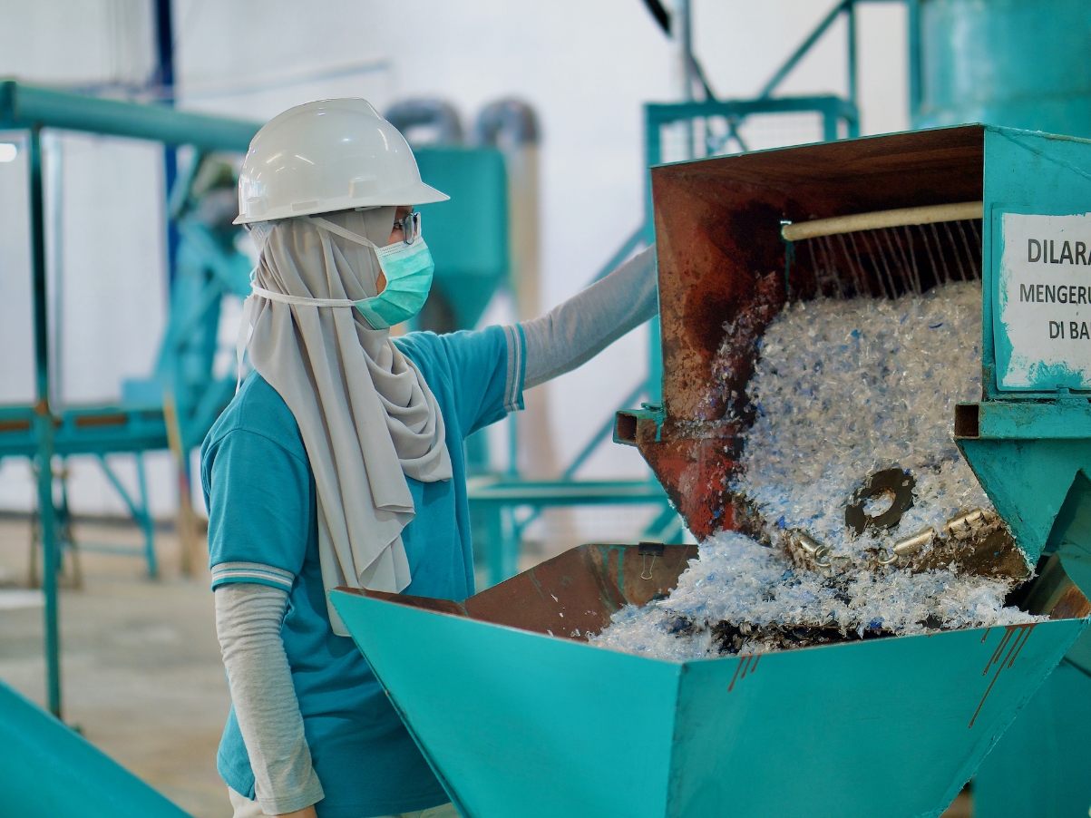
The white hard hat at (328, 162) and the striped sleeve cuff at (515, 367) are 0.5 meters apart.
Looking at the striped sleeve cuff at (515, 367) and the white hard hat, what sits nearer the lens is the white hard hat.
